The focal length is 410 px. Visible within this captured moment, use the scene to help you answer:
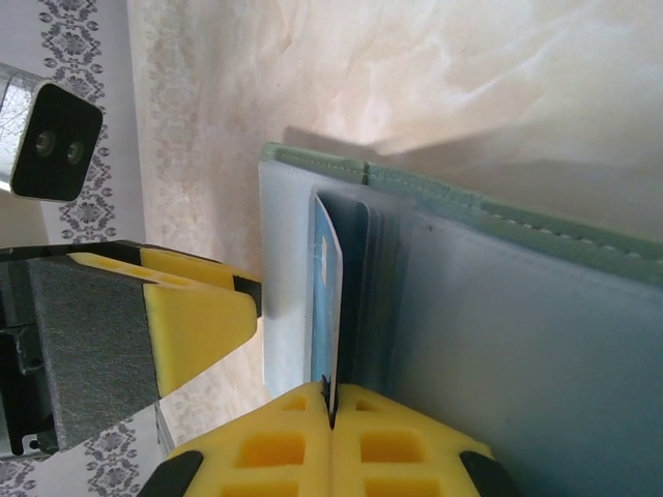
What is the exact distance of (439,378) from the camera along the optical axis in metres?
0.09

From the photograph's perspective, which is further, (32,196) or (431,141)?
(32,196)

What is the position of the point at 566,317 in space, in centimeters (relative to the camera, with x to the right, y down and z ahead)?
(3.7, 1.0, 6.5)

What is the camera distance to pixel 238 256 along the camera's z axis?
0.22 meters

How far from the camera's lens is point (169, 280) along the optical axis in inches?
5.43

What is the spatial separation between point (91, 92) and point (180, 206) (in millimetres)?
383

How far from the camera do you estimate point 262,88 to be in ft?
0.56

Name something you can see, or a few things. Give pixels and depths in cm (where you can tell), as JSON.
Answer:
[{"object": "blue card", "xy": [327, 289]}, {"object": "wallet", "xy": [540, 352], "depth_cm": 6.9}]

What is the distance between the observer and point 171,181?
1.211 feet

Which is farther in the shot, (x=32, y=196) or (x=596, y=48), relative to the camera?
(x=32, y=196)

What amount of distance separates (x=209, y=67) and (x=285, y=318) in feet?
0.53

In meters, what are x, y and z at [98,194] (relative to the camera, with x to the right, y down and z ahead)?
(-0.344, -0.087, 0.597)

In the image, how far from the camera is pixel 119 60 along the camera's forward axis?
600 millimetres

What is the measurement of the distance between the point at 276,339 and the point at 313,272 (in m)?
0.05

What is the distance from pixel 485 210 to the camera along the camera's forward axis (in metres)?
0.08

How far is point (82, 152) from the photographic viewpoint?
0.562 feet

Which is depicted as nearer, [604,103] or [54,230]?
[604,103]

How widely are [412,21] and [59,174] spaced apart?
0.15m
